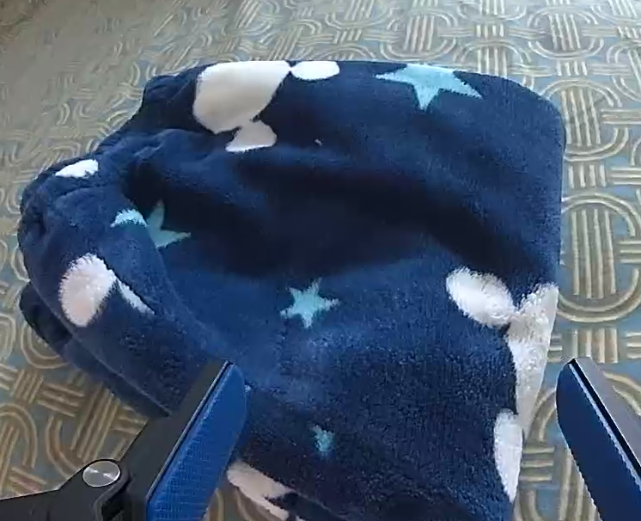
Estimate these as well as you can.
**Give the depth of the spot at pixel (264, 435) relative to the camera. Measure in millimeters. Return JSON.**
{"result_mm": 162}

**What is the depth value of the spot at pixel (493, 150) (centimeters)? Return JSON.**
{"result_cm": 22.6}

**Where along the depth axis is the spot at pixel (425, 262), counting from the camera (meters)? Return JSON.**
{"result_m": 0.206}

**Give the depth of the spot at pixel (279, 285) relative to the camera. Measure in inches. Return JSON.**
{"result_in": 8.7}

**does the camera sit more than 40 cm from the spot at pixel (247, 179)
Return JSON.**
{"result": false}

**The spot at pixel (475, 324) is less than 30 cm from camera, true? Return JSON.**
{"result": true}

